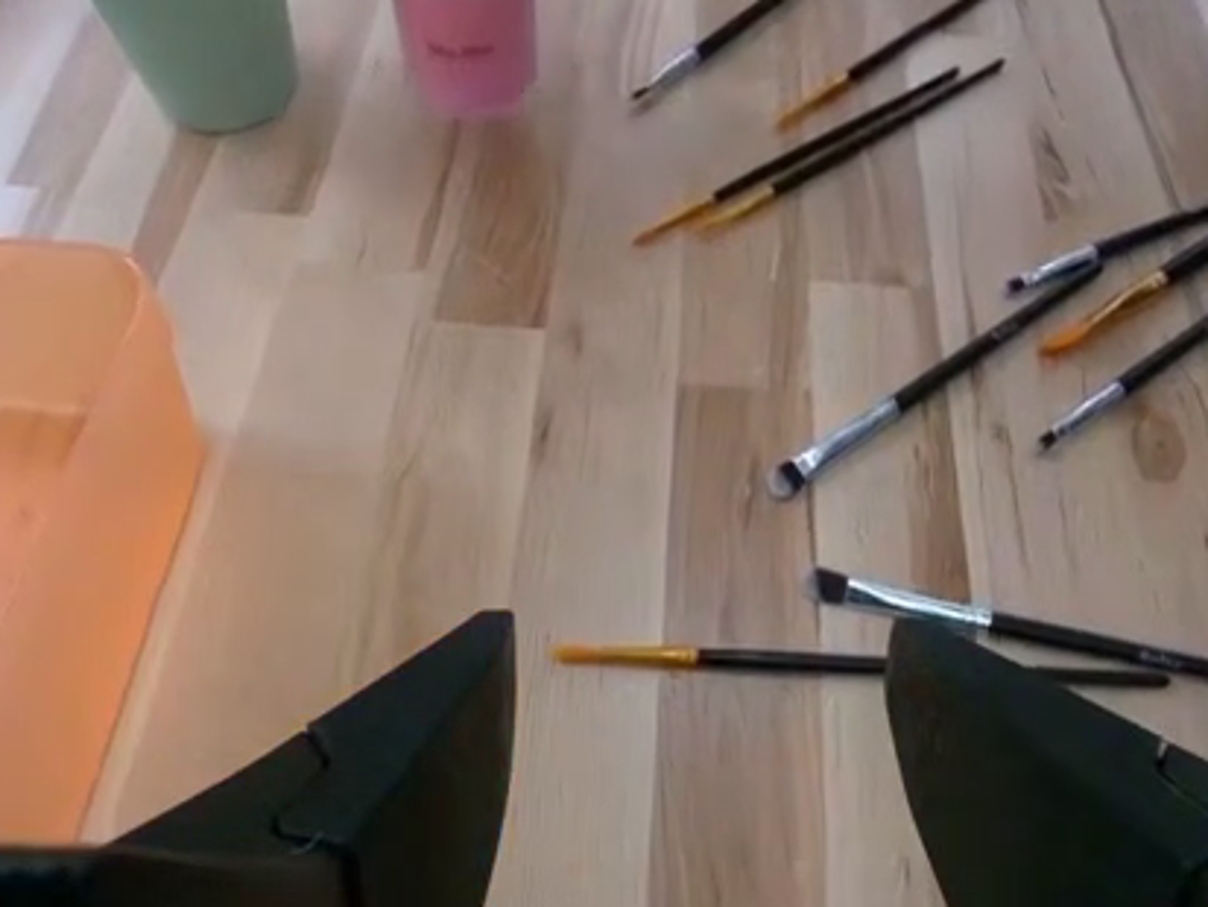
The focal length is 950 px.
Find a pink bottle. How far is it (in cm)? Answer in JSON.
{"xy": [460, 39], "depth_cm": 34.2}
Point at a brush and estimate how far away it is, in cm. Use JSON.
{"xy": [843, 592], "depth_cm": 26.9}
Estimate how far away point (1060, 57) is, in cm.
39.3
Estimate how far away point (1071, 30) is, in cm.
40.2
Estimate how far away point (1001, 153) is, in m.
0.36
